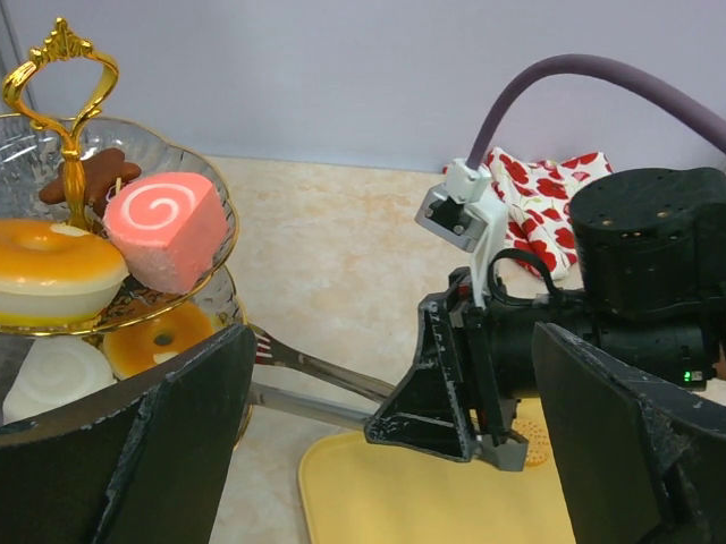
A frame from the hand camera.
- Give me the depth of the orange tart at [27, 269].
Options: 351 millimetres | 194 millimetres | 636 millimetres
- 194 millimetres
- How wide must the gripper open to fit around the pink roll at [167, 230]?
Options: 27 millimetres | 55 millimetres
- 55 millimetres
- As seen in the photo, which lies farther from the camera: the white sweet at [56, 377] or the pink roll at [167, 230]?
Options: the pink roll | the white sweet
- the white sweet
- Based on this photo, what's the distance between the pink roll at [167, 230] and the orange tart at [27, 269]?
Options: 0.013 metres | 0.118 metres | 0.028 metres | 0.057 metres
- 0.057 metres
